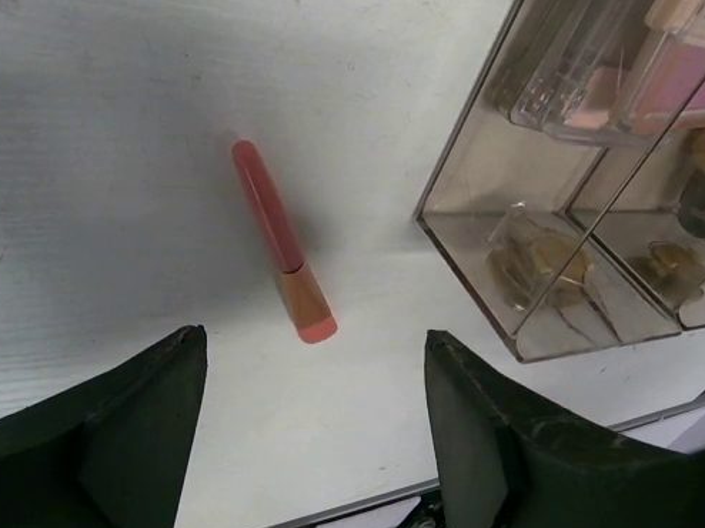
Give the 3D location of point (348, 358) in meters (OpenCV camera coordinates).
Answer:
(-0.002, 0.042, 0.250)

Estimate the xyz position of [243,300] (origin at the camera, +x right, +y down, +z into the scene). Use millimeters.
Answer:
(-38, 13, 195)

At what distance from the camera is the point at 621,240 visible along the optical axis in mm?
238

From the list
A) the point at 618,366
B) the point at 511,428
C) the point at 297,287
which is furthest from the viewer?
the point at 618,366

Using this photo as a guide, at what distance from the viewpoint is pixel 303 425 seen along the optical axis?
0.28 metres

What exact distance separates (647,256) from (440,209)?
9.9cm

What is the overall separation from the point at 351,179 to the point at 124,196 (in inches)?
2.67

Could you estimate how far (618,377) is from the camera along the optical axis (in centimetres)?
42.6

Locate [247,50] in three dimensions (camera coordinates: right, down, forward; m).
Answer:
(-0.025, -0.051, 0.135)

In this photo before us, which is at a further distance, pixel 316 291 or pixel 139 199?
pixel 316 291

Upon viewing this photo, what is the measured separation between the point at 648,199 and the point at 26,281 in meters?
0.25

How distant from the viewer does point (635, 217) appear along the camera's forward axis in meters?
0.26

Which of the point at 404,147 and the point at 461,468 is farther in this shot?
the point at 404,147

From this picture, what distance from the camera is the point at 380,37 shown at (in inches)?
5.80

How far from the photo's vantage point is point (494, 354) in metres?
0.31

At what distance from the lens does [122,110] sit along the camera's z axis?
0.432ft

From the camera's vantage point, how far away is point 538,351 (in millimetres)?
165

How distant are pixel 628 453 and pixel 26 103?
0.13 meters

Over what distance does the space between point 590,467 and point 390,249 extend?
0.15 m

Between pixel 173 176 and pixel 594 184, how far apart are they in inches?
6.66

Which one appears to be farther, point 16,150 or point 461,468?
point 16,150

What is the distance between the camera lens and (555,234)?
20.6 cm

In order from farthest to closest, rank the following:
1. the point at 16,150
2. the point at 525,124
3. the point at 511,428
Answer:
the point at 525,124
the point at 16,150
the point at 511,428
